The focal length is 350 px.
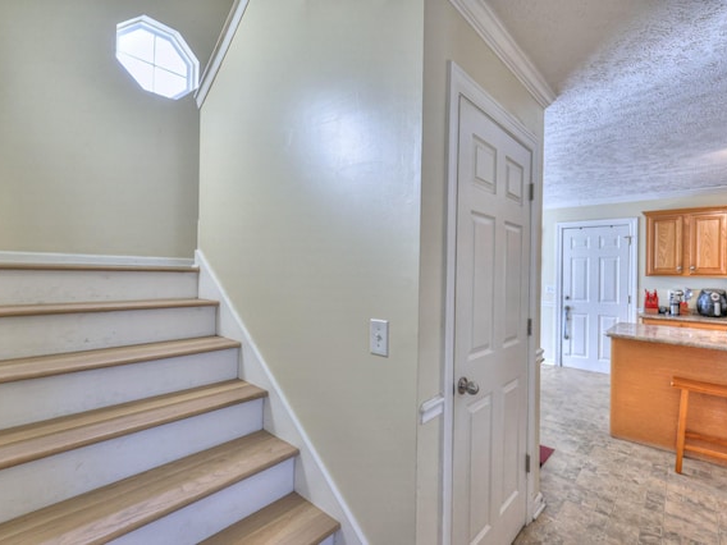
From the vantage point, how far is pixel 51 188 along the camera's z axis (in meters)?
2.39

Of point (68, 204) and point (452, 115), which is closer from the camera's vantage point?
point (452, 115)

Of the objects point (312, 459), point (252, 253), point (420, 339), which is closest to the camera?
point (420, 339)

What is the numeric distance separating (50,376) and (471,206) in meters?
1.74

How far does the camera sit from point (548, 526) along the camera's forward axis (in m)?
1.93

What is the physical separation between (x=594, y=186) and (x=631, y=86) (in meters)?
2.57

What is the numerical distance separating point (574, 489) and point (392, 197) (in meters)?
2.31

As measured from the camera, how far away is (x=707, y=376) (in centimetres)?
260

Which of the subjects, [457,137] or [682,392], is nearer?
[457,137]

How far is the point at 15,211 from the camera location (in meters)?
2.28

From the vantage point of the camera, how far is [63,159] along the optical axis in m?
2.42

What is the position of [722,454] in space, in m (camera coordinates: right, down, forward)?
(2.36, 1.20, 2.27)

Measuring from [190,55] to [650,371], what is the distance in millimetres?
4601

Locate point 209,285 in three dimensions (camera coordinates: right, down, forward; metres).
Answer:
(-0.94, 0.08, 2.18)

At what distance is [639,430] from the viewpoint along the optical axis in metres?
2.86

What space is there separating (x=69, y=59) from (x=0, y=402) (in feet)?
7.64

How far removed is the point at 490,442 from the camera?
1571mm

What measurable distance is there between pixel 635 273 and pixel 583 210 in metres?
1.11

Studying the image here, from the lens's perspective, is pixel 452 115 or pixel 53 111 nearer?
pixel 452 115

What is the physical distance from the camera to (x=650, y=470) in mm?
2462

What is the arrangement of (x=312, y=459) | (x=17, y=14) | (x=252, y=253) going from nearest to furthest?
(x=312, y=459) < (x=252, y=253) < (x=17, y=14)

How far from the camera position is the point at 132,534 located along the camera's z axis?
113cm

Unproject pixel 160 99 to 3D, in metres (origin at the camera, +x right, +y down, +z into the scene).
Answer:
(-1.58, -1.35, 2.80)
